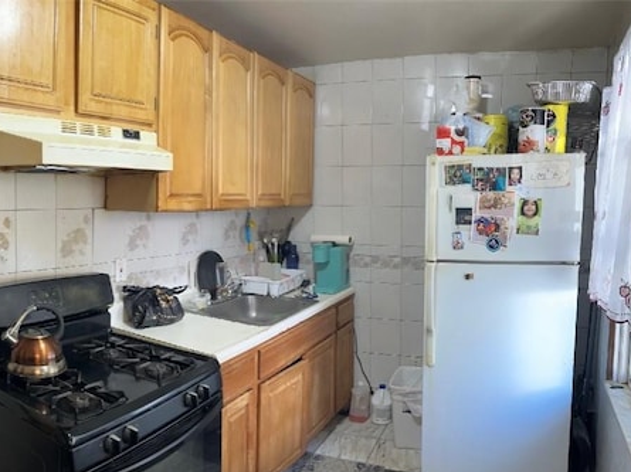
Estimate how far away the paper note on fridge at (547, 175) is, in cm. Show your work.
Edges: (523, 174), (572, 173)
True span ≈ 19.2 cm
Span in the image = √((572 − 523)² + (174 − 173)²) = 49 px
Focal length ≈ 640 px
Distance from the camera = focal length × true span / span in the image = 640 × 19.2 / 49 = 250.8 cm
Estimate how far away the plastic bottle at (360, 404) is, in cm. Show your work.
Edges: (363, 381), (358, 422)
True span ≈ 24.0 cm
Span in the image = √((363 − 358)² + (422 − 381)²) = 41 px
Distance from the camera = focal length × true span / span in the image = 640 × 24.0 / 41 = 374.6 cm
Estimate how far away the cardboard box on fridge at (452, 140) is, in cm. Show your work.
Edges: (445, 124), (445, 155)
True span ≈ 13.2 cm
Span in the image = 155 − 124 = 31 px
Distance from the camera = focal length × true span / span in the image = 640 × 13.2 / 31 = 272.5 cm
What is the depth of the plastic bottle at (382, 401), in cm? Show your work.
Edges: (382, 383), (380, 424)
True span ≈ 23.4 cm
Span in the image = √((382 − 380)² + (424 − 383)²) = 41 px
Distance from the camera = focal length × true span / span in the image = 640 × 23.4 / 41 = 365.3 cm
